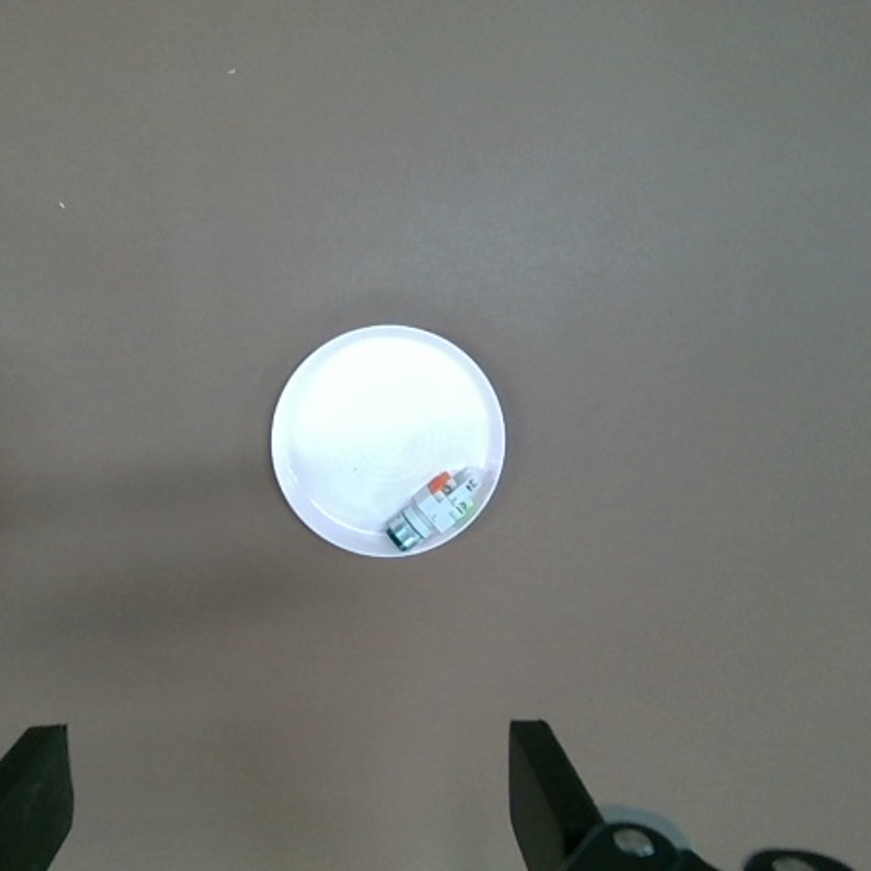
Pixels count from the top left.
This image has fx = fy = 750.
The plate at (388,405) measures 0.18 metres across.
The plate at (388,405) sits 0.60 metres from the camera.
